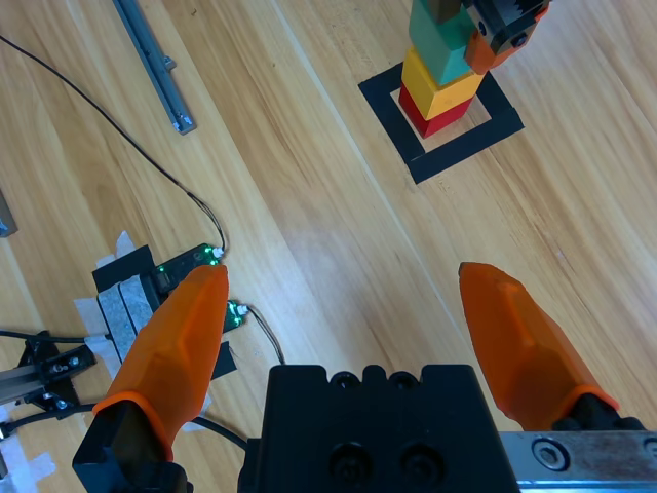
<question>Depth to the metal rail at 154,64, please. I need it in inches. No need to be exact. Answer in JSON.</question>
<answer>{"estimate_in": 14}</answer>
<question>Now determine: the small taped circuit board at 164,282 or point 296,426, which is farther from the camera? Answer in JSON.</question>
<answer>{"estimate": "small taped circuit board at 164,282"}</answer>
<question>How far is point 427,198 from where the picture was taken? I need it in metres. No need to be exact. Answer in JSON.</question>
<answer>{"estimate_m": 0.33}</answer>
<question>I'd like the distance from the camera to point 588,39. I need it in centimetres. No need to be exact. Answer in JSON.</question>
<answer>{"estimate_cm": 34}</answer>
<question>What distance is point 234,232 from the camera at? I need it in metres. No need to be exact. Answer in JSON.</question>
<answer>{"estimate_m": 0.34}</answer>
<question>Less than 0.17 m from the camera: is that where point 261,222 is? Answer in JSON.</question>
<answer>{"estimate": false}</answer>
